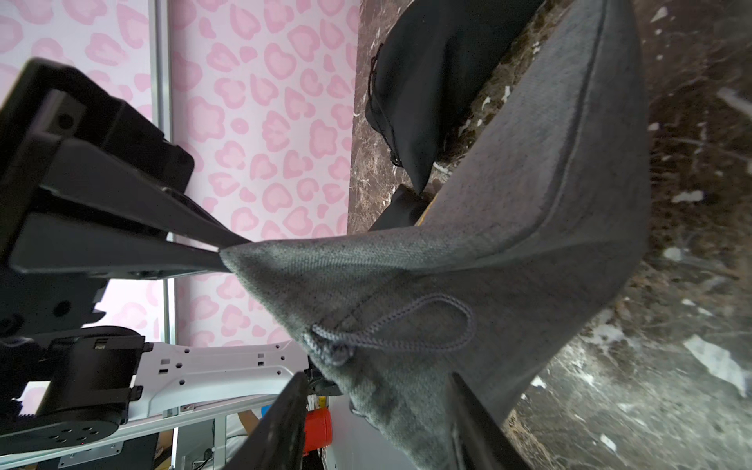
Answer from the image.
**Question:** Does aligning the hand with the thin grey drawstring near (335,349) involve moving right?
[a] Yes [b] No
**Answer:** [b] No

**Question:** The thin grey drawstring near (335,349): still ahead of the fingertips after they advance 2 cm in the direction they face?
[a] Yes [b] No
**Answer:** [b] No

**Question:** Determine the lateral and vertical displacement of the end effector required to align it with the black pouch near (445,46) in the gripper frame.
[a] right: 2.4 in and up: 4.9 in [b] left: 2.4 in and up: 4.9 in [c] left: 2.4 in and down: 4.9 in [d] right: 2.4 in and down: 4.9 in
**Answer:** [a] right: 2.4 in and up: 4.9 in

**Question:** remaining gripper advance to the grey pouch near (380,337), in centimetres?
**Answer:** 1.3 cm

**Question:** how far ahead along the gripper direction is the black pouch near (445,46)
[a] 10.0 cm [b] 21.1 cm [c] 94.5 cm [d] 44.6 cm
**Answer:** [b] 21.1 cm

